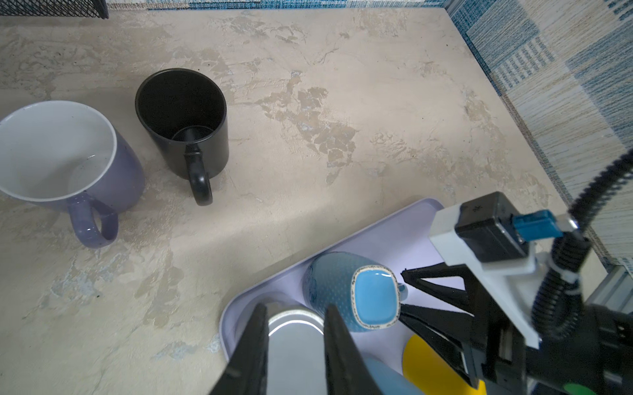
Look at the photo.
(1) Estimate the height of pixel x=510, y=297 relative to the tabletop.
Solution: 186 mm.
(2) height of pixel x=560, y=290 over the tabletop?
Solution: 209 mm.
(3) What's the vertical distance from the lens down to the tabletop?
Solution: 301 mm.
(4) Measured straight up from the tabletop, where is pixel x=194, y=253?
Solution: 0 mm.
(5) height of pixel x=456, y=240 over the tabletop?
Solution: 183 mm.
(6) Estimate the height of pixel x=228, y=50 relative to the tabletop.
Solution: 0 mm.
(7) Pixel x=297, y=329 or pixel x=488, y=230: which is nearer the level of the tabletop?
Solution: Pixel x=297, y=329.
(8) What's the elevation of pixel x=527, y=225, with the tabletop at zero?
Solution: 213 mm.
